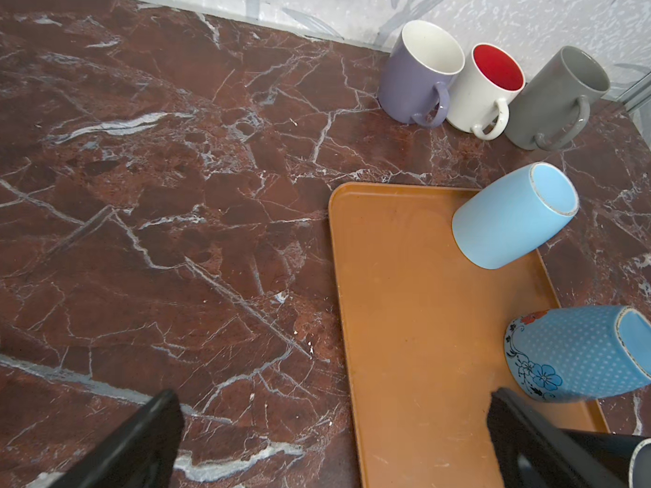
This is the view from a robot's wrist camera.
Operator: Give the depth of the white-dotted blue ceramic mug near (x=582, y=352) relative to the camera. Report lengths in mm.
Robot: 265
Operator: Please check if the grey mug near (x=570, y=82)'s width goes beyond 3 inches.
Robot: yes
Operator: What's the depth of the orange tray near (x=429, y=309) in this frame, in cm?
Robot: 32.9
